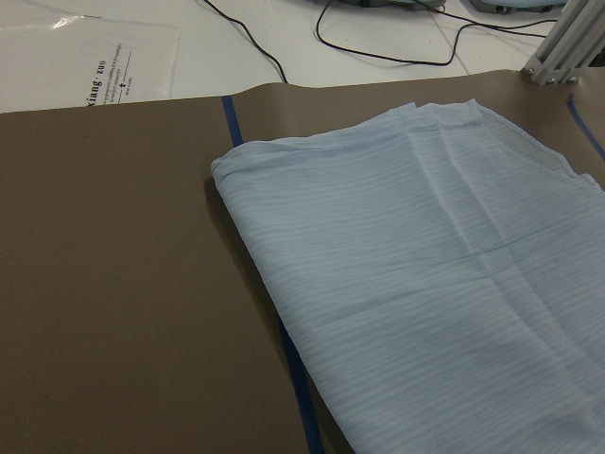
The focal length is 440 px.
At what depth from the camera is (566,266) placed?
0.40 meters

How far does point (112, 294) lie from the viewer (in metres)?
0.33

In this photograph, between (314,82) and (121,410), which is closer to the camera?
(121,410)

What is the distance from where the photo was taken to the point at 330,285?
0.34 meters

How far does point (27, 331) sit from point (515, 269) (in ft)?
1.29

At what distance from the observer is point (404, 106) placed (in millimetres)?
466

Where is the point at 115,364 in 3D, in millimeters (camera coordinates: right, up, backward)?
(-131, -94, -307)

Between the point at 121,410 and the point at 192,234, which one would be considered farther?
the point at 192,234

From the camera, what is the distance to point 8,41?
1.858ft

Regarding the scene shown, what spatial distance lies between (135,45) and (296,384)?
1.737 ft

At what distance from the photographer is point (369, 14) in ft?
2.44

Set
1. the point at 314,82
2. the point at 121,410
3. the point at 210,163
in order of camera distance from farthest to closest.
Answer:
the point at 314,82 → the point at 210,163 → the point at 121,410

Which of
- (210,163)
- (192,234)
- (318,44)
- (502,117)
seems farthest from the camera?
(318,44)

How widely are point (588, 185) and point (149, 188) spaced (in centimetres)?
43.7

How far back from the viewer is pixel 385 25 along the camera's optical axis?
736 mm

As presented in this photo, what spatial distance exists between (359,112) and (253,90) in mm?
115

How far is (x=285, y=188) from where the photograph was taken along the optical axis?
0.39 meters

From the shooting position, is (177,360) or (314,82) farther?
(314,82)

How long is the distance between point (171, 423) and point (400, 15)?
0.73 meters

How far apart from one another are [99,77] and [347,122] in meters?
0.34

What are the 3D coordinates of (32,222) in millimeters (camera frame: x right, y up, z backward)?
(-217, 6, -353)

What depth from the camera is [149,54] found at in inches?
24.16

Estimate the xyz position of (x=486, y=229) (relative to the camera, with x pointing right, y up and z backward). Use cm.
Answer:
(17.1, 0.0, -40.9)
